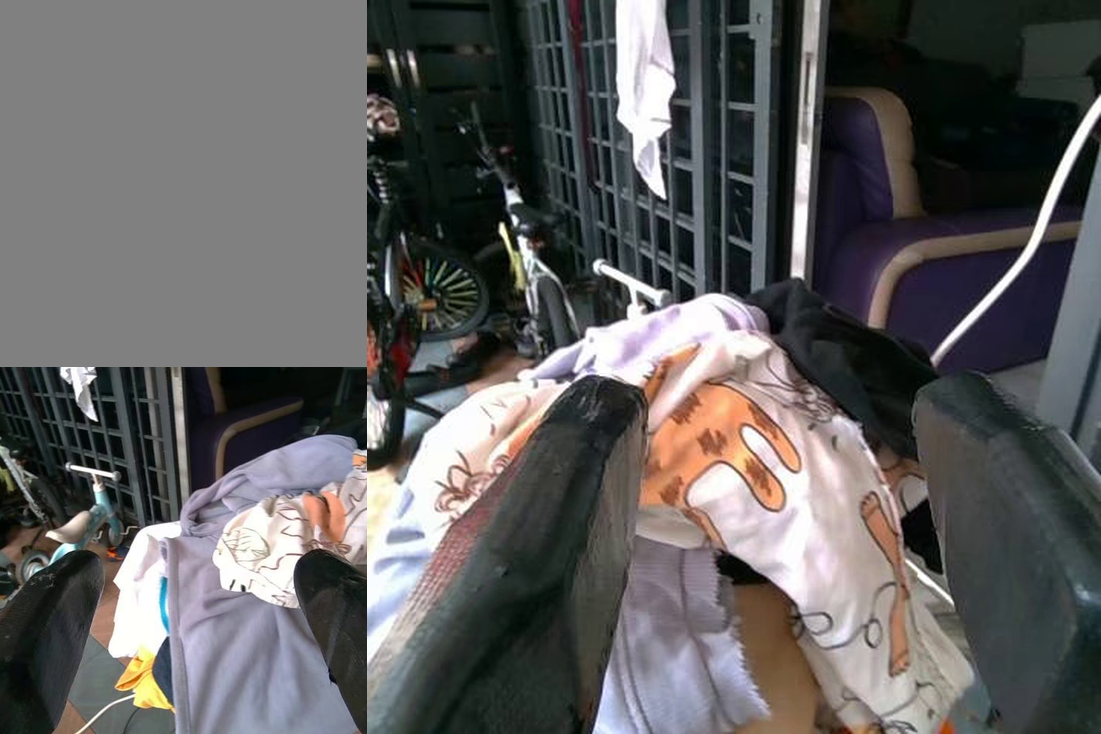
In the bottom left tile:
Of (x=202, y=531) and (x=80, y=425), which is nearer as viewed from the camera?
(x=202, y=531)

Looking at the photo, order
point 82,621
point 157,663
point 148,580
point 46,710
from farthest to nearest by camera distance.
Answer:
point 148,580 → point 157,663 → point 82,621 → point 46,710

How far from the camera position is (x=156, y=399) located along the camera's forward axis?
1106 millimetres

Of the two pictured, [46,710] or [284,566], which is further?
[284,566]

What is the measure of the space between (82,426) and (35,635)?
4.882ft

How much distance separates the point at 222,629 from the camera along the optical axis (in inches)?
10.45

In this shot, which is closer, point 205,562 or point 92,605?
point 92,605

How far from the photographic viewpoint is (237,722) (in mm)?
237

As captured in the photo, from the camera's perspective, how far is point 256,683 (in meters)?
0.242

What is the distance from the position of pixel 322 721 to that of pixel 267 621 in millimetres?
80

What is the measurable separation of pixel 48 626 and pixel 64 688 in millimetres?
20

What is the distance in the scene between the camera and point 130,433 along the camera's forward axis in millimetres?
1190

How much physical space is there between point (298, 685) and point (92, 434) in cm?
136.0

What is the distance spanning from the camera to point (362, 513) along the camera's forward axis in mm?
249

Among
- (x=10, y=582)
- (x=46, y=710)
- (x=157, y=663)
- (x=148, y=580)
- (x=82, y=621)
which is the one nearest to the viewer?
(x=46, y=710)

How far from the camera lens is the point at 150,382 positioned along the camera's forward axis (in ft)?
3.616

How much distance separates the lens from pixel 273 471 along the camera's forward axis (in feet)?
1.079

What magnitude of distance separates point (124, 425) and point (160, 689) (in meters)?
1.086

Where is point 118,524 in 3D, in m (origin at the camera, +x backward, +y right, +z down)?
(-1.412, -0.294, -0.115)

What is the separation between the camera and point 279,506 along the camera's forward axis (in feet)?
0.855

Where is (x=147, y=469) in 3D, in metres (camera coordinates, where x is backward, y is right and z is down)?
(-1.270, -0.144, -0.326)

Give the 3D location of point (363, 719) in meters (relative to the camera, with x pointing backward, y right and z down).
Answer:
(-0.071, 0.041, 0.039)

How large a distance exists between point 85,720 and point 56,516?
0.819 meters
